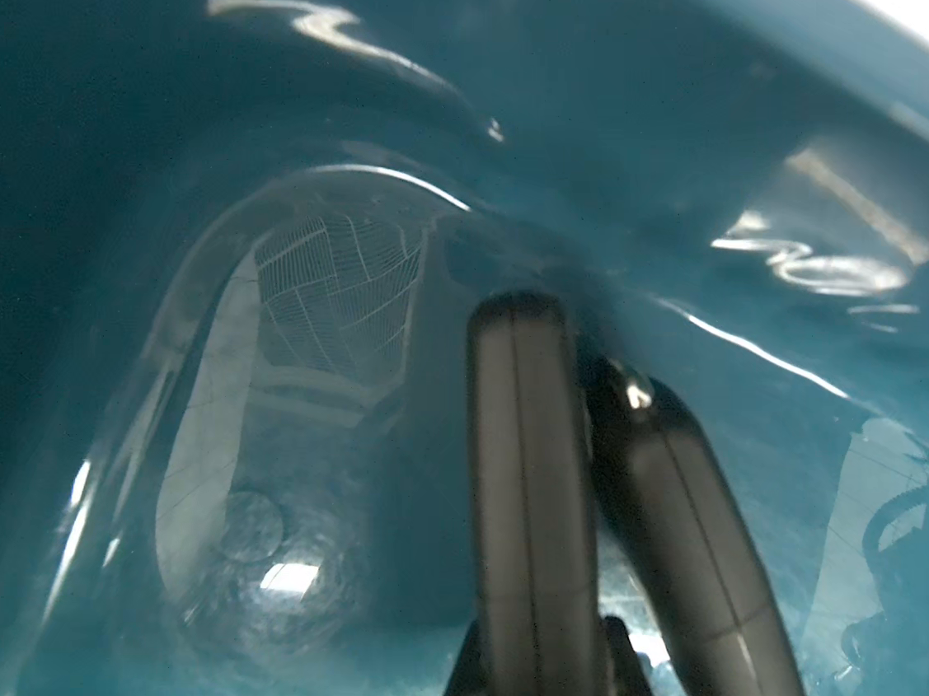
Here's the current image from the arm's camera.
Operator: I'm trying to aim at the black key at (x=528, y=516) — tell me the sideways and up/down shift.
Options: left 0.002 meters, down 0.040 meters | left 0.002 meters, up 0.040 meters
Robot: left 0.002 meters, up 0.040 meters
